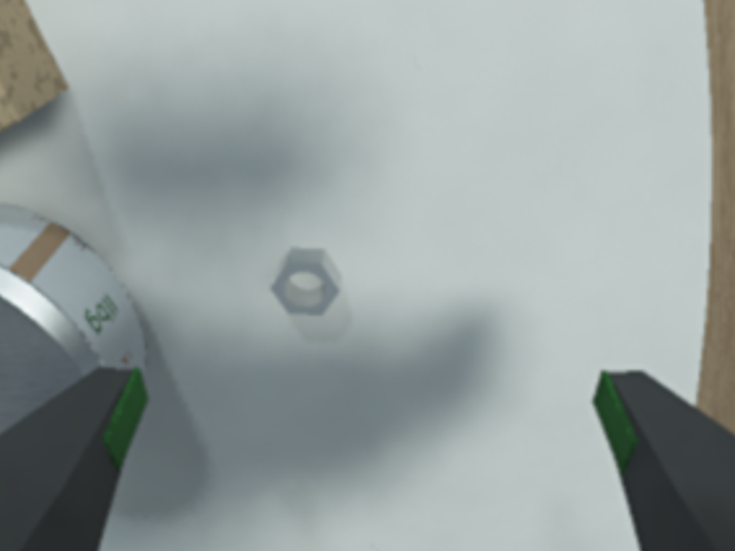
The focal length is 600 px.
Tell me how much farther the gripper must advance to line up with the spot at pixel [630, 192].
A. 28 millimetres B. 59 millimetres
B.
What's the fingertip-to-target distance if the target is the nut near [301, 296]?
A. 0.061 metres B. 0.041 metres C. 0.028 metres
A.
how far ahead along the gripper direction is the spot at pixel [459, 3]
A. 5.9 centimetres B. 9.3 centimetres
A.
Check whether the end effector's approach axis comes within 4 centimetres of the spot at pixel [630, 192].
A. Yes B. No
B.
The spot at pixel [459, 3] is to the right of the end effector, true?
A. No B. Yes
B.
